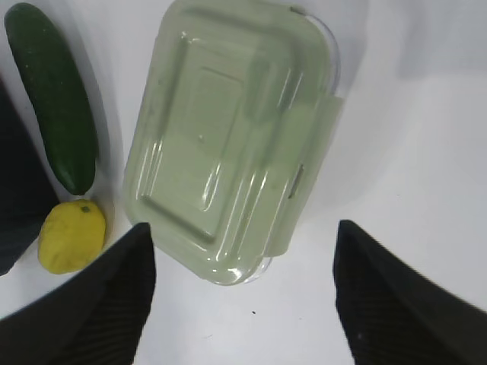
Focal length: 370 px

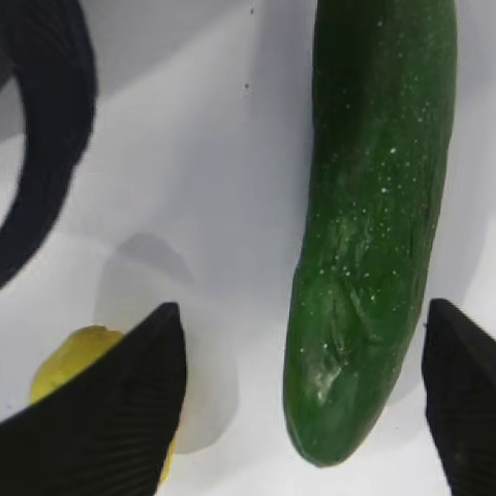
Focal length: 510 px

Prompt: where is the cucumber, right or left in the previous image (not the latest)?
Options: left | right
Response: left

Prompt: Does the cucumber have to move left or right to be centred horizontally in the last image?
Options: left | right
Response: left

